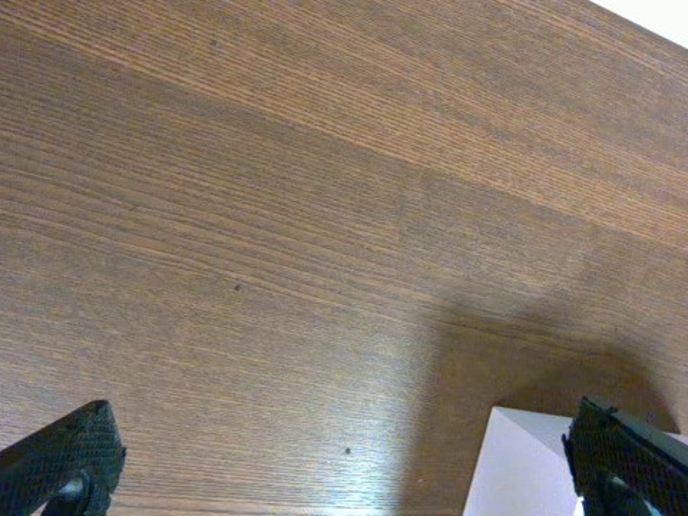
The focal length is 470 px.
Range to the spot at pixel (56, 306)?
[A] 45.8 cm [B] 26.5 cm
B
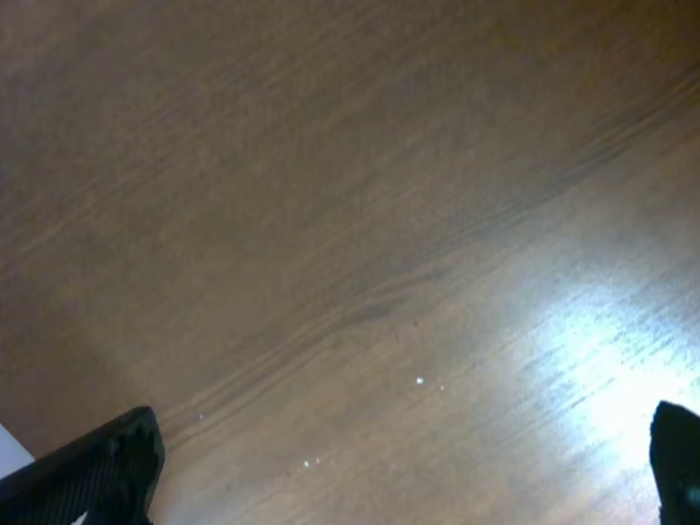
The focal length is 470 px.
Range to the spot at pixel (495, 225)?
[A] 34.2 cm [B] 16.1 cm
A
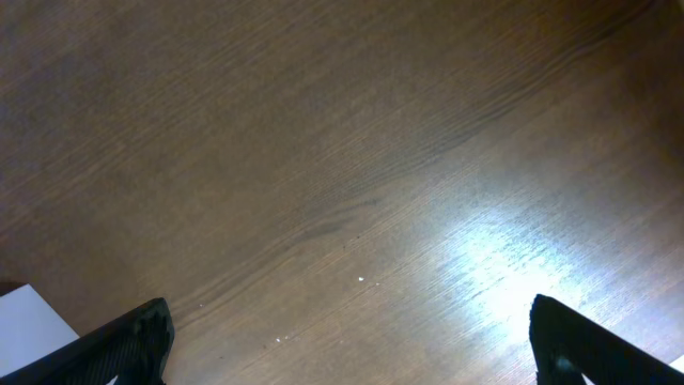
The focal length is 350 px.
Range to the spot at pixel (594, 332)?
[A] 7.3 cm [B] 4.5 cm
A
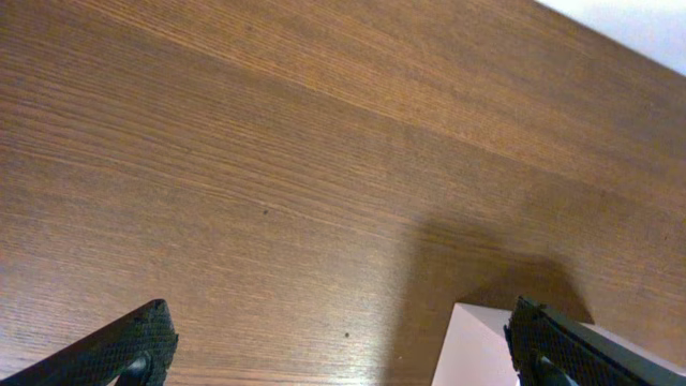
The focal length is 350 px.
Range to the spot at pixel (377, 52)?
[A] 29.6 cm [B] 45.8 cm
A
